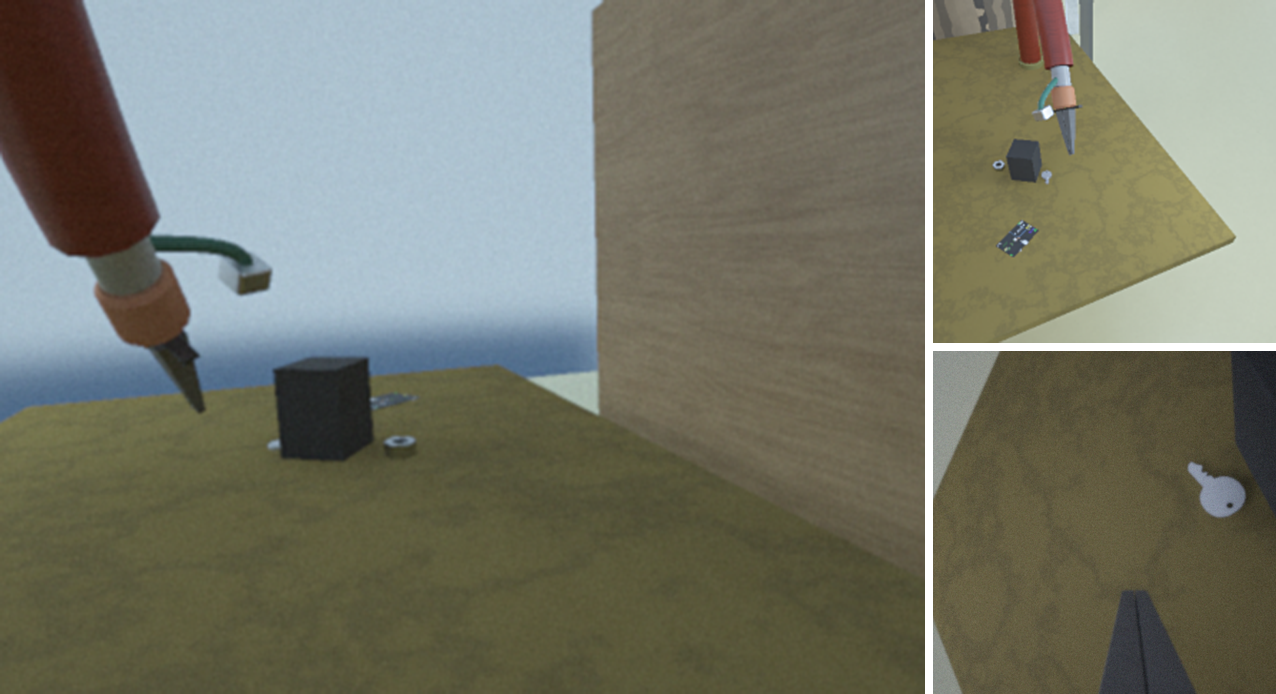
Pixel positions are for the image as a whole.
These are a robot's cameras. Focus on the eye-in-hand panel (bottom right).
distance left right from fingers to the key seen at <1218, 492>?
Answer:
Right by 5.7 centimetres
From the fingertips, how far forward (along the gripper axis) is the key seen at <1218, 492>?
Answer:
Approx. 4.6 centimetres
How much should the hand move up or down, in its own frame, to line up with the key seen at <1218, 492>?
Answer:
Up by 4.5 centimetres
